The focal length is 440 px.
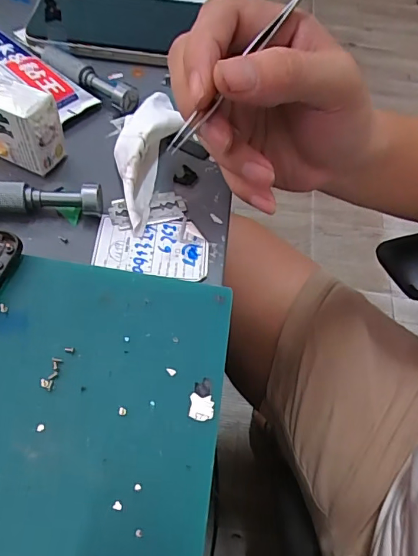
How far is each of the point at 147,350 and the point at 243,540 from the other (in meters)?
0.75

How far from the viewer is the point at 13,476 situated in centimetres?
15.0

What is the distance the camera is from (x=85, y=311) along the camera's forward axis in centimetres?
19.3

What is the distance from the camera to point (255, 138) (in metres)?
0.27

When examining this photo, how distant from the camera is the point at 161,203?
25.6 centimetres

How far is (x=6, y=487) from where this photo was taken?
0.15 meters

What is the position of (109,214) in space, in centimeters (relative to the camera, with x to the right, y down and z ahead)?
(-5.5, -3.5, 24.8)

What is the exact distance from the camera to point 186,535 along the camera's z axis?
14.6 centimetres

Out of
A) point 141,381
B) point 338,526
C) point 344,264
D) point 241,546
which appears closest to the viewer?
point 141,381

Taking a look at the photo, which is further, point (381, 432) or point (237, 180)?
point (381, 432)

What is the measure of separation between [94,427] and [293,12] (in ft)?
0.69

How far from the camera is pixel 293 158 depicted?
27.4cm

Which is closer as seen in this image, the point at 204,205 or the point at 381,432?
the point at 204,205

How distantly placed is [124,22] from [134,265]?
10.87 inches

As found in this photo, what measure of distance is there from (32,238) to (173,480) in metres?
0.15

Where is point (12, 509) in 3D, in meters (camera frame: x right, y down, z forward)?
(-0.068, 0.080, 0.144)

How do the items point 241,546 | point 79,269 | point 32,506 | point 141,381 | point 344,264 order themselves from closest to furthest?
point 32,506, point 141,381, point 79,269, point 241,546, point 344,264

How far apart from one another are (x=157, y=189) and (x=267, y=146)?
7.2 centimetres

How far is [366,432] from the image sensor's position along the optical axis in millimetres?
411

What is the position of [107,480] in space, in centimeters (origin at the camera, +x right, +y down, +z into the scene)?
(-3.7, 7.3, 15.2)

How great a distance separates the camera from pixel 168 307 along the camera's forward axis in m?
0.20

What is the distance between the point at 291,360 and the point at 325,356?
0.03 meters

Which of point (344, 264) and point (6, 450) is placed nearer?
point (6, 450)
